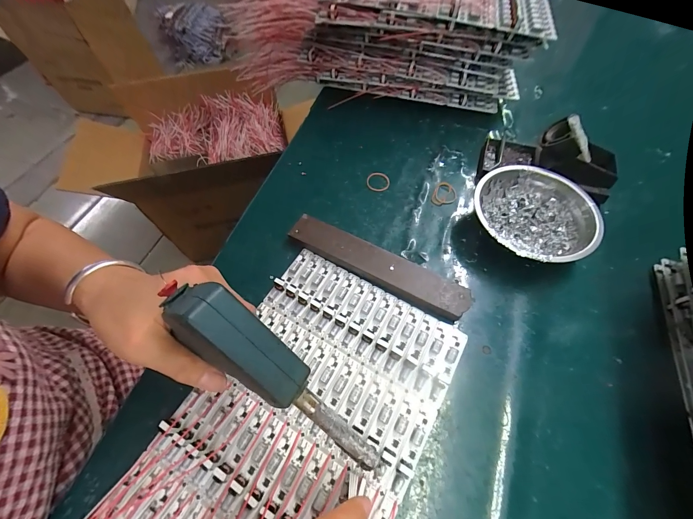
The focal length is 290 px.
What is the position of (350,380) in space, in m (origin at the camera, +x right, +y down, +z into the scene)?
(0.004, 0.110, 0.265)

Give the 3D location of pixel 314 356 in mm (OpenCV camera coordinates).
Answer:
(-31, 92, 278)

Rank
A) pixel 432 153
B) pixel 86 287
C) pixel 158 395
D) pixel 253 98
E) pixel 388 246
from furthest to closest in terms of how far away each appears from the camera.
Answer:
pixel 253 98 → pixel 432 153 → pixel 388 246 → pixel 158 395 → pixel 86 287

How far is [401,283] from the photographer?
29.9 cm

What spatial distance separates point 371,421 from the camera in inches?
9.78

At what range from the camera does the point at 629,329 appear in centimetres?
28.2

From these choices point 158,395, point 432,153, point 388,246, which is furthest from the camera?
point 432,153

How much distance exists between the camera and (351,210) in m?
0.370

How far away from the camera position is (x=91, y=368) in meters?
0.349

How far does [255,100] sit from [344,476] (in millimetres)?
1101

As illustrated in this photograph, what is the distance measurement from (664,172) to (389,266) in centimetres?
38.6

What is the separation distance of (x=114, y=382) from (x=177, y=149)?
92.7 centimetres

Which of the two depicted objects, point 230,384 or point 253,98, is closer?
point 230,384

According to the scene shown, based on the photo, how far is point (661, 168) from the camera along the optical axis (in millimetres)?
375

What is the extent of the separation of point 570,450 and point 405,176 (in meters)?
0.325

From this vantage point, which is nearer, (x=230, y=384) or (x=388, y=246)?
(x=230, y=384)

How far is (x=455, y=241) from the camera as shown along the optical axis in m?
0.341

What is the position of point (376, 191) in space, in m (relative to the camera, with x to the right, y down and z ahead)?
(0.040, -0.090, 0.386)

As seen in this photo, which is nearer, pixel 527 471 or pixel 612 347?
pixel 527 471

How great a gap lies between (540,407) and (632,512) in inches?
3.21

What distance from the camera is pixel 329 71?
1.495ft

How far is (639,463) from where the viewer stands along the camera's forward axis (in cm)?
22.8

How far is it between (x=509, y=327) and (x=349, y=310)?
0.158 m
